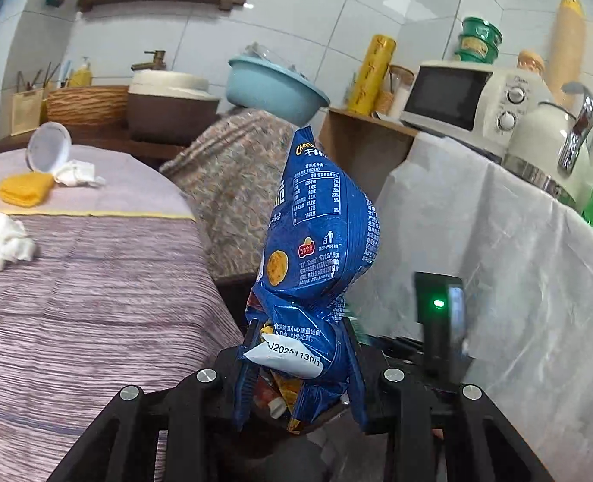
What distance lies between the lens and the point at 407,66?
86.1 cm

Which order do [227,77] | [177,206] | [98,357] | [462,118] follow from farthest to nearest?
[227,77] > [462,118] > [177,206] > [98,357]

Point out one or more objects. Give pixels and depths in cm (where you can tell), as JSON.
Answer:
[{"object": "white-draped counter", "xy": [516, 237], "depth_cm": 29.7}, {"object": "white tissue wad", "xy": [2, 240]}, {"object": "table", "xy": [84, 296], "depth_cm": 15.3}, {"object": "yellow cloth", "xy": [26, 187]}, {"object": "microwave", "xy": [468, 94], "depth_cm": 49.5}, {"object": "crumpled blue snack bag", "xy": [317, 245], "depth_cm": 10.5}]

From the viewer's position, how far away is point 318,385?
3.80 inches

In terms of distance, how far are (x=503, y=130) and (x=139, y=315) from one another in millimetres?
665

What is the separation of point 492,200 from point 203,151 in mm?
636

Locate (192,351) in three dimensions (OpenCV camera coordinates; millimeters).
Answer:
(-71, 74, 158)

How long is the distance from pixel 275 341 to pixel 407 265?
1.466ft

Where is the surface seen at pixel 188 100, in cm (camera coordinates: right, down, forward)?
(-26.2, -34.5, 54.3)

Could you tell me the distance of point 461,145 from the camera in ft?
1.437

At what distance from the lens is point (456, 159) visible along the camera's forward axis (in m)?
0.430

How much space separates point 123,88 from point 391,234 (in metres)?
0.823

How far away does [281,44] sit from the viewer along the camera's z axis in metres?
0.884

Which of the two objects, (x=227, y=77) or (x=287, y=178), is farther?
(x=227, y=77)

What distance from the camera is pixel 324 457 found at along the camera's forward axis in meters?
0.608

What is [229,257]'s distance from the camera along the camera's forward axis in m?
0.782

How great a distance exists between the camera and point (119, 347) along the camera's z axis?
0.442ft

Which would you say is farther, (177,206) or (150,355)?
(177,206)
